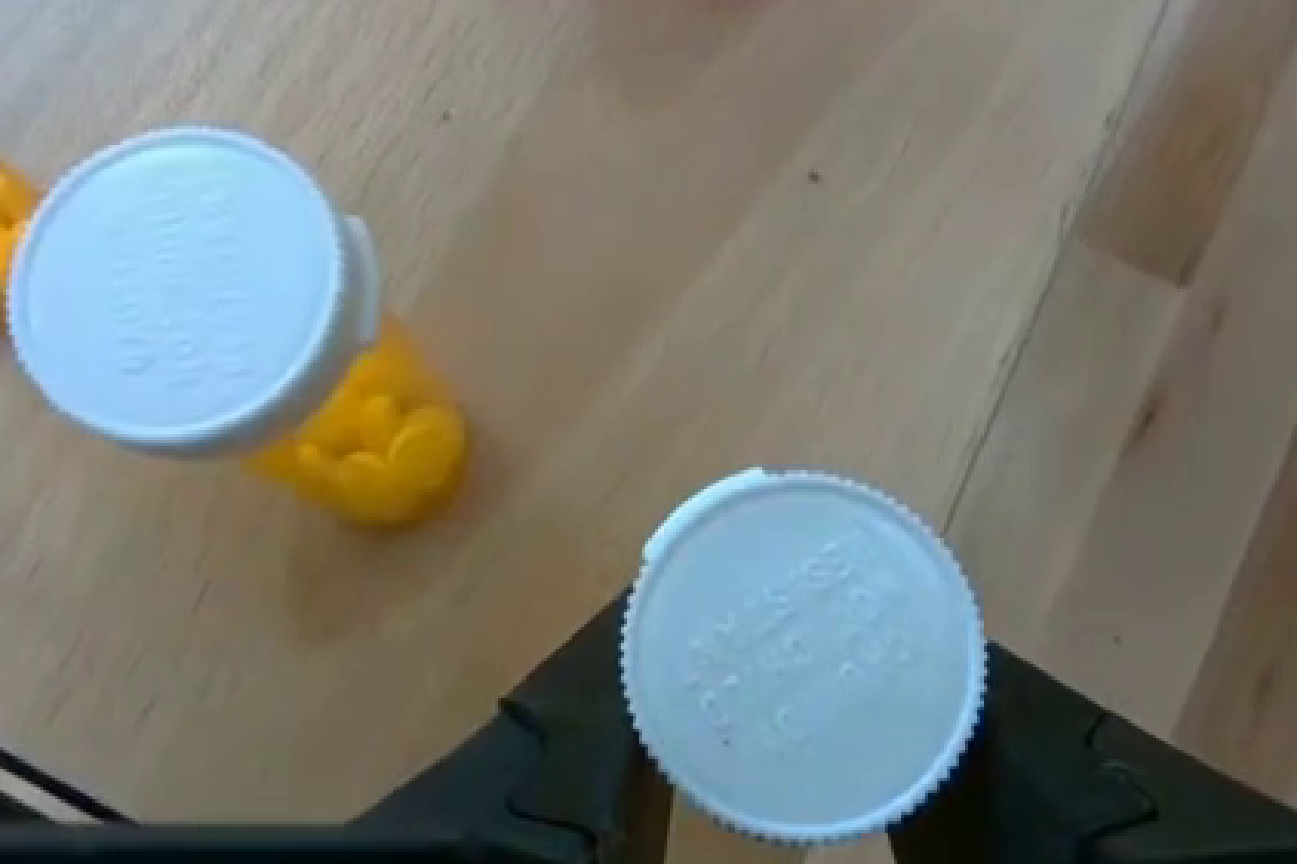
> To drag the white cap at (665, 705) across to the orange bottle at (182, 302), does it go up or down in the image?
up
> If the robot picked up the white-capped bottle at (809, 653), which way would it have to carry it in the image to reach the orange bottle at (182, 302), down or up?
up
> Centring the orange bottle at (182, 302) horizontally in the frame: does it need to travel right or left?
right
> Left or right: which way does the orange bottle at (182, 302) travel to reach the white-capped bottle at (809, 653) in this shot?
right
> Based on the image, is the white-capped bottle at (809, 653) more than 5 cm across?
nope
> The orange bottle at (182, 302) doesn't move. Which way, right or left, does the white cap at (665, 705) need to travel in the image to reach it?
left
